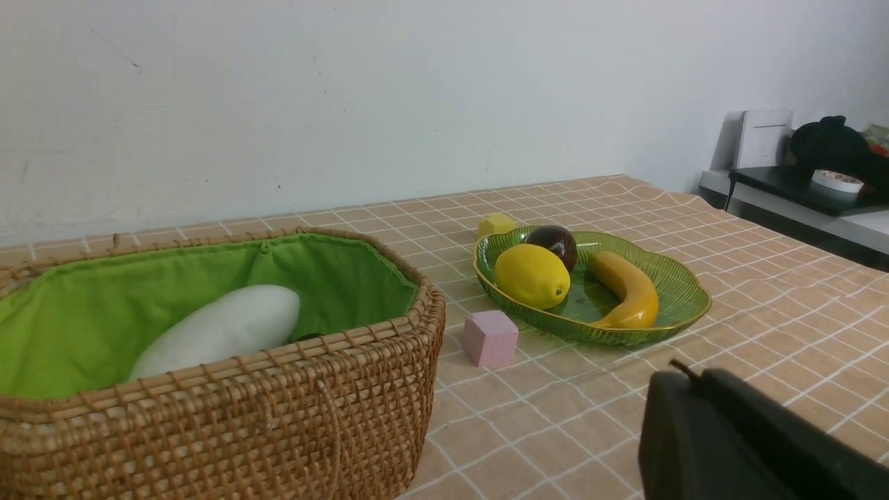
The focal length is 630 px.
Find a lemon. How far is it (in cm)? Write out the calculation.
Location: (532, 276)
Endpoints: (495, 263), (569, 288)
Span in the image = √((569 − 495)² + (288 − 263)²) = 78 px
Physical span ≈ 7.8 cm
Depth = focal length × physical span / span in the image = 630 × 7.8 / 78 = 63.0 cm
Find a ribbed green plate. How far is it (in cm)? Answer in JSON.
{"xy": [686, 301], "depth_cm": 64.4}
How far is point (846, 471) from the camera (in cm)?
8.4
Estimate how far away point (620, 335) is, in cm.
57.8
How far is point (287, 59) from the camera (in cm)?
77.0
